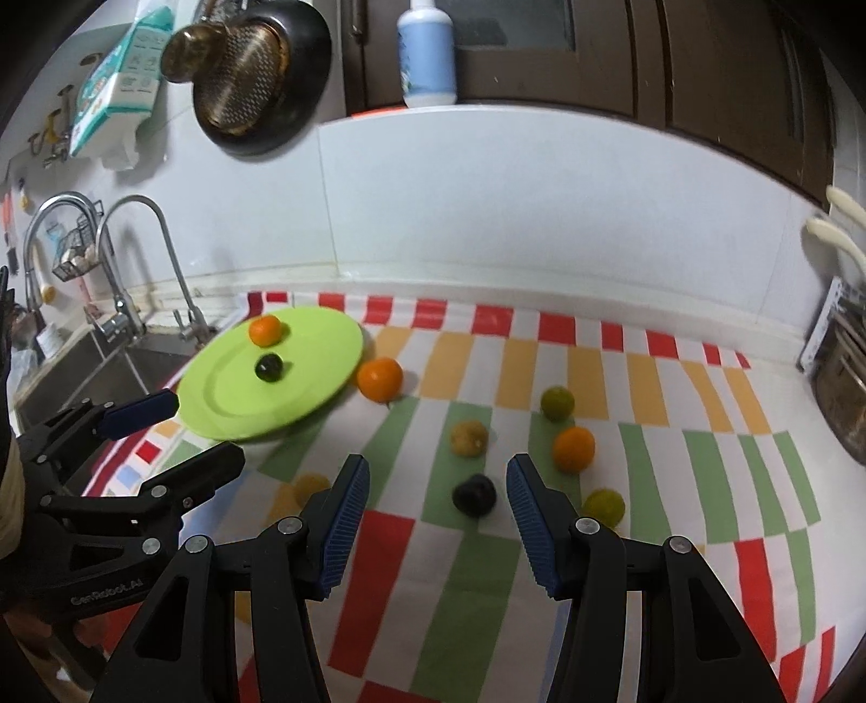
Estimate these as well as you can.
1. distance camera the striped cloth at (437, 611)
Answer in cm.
Its depth is about 15.2 cm.
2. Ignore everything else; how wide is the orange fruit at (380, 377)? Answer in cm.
Probably around 3.9 cm.
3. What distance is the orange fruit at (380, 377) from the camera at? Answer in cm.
Estimated at 26.9 cm.
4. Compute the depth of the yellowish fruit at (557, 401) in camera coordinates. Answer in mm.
Close to 250 mm.
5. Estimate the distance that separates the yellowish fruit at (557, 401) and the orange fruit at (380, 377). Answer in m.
0.143 m
